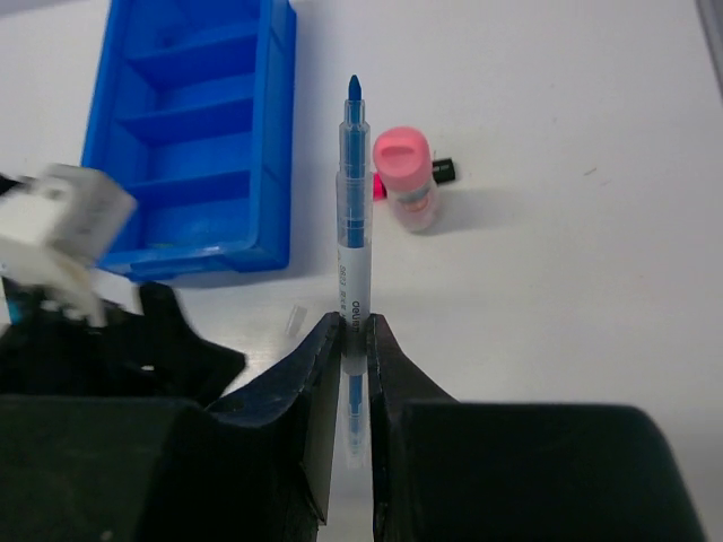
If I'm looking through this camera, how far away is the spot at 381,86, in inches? It's about 19.3 inches away.
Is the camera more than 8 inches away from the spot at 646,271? Yes
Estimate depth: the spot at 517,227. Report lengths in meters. 0.415 meters, roughly.
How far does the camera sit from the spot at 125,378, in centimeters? 22.7 centimeters or so.
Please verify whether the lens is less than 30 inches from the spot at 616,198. Yes
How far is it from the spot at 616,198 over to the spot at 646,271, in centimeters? Estimated: 7.2 centimeters.
